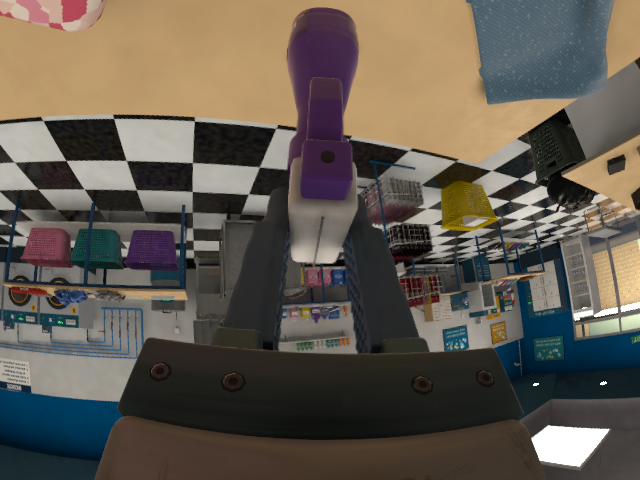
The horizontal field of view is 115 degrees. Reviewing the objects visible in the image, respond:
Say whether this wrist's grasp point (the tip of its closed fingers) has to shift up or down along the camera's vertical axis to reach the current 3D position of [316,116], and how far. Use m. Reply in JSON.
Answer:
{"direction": "up", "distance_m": 0.030}

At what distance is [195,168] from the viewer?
219.2 centimetres

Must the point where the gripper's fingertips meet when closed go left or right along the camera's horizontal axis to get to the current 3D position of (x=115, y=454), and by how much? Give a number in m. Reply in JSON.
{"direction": "left", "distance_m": 0.032}

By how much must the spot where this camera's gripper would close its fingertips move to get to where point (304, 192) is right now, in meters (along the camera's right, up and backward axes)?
(-0.003, -0.004, 0.067)

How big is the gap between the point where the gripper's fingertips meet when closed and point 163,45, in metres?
0.393

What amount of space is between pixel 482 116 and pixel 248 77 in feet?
1.587

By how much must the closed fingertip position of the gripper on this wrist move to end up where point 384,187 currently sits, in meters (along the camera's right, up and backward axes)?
(0.483, 0.373, -2.150)

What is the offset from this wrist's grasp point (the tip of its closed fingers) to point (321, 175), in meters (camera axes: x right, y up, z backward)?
(0.002, 0.000, 0.074)

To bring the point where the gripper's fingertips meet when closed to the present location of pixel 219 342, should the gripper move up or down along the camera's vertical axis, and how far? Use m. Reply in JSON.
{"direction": "down", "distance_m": 0.043}

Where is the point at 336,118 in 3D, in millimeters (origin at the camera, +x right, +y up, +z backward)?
(7, 48, -120)

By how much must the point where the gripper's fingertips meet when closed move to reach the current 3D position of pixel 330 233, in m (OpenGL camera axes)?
(0.006, -0.016, 0.043)

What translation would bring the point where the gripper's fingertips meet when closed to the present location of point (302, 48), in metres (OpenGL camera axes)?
(-0.009, 0.102, -0.008)

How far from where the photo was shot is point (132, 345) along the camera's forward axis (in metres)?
4.354

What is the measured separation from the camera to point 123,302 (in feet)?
14.729

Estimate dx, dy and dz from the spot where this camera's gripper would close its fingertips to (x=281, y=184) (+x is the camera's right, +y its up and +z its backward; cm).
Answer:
(-32.0, 44.5, -244.9)

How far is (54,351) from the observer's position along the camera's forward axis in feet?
12.314

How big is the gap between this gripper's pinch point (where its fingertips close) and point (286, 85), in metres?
0.404

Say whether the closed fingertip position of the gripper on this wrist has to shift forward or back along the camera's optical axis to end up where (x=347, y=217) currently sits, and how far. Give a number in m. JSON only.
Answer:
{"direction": "back", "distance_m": 0.058}

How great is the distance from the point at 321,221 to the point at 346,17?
6.96 inches
